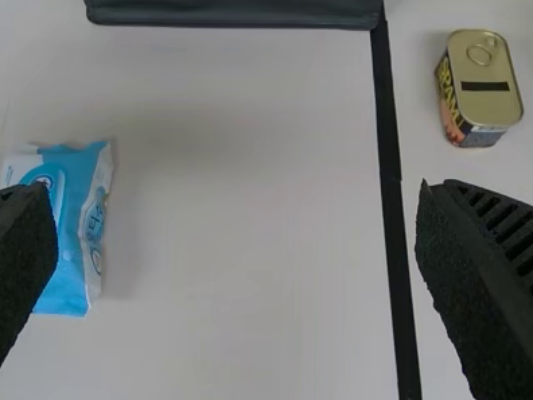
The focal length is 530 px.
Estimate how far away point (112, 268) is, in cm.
43.9
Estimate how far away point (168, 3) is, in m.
0.527
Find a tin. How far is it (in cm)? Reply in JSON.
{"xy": [475, 76], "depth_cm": 46.9}
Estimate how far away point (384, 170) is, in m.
0.480
